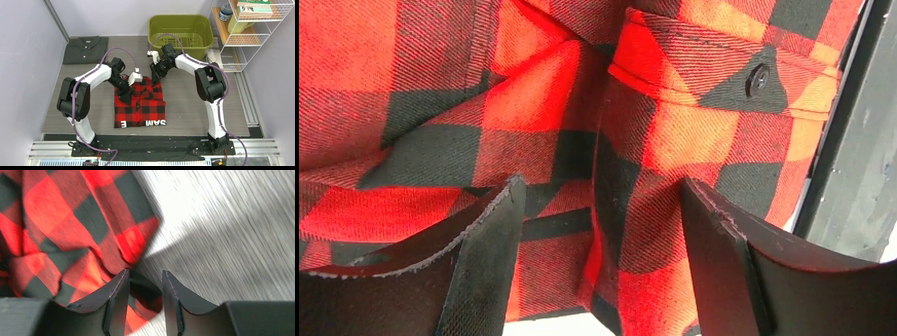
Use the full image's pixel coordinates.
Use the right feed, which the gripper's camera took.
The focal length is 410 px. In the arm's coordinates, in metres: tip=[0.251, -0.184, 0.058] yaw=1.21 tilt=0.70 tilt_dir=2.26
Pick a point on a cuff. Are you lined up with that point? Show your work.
Cuff: pixel (727, 81)
Where the gripper would land, going straight down: (606, 184)
Gap right in the picture ~ 0.038 m
Gap up in the picture ~ 0.038 m
Picture right, in the arm's axes = (cos(yaw), sin(yaw)) = (cos(1.21), sin(1.21)) = (0.353, 0.936)
Picture up, in the arm's axes = (-sin(yaw), cos(yaw)) = (-0.936, 0.353)
Move = gap right * picture right + gap up * picture up = 0.038 * (0.353, 0.936) + 0.038 * (-0.936, 0.353) = (-0.022, 0.049) m
Target = tip + move = (0.251, -0.184) + (-0.022, 0.049) = (0.229, -0.135) m
Length of the move = sqrt((-0.022)**2 + 0.049**2) = 0.054 m
Lined up (within 0.02 m)? 0.054 >= 0.02, so no
